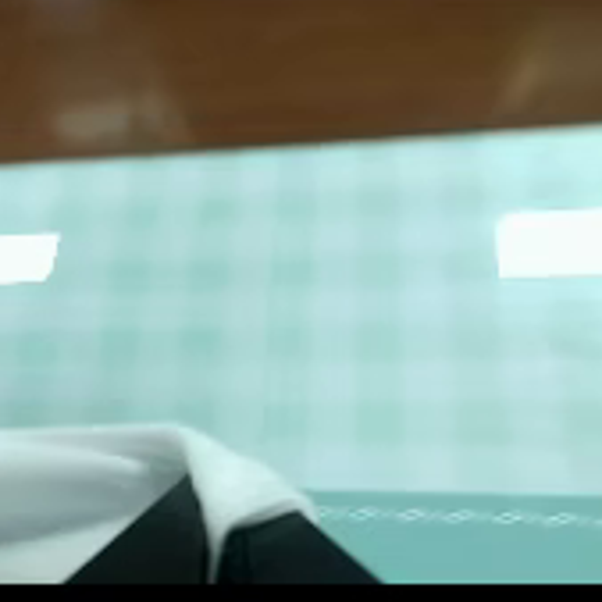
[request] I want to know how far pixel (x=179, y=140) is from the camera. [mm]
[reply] 866 millimetres.
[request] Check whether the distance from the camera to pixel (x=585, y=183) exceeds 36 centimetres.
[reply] Yes.
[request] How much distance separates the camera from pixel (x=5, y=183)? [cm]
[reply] 86.1 centimetres.
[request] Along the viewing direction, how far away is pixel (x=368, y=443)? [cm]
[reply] 65.7 centimetres.
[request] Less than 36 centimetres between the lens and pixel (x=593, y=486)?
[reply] No.
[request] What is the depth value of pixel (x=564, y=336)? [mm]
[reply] 704 millimetres.
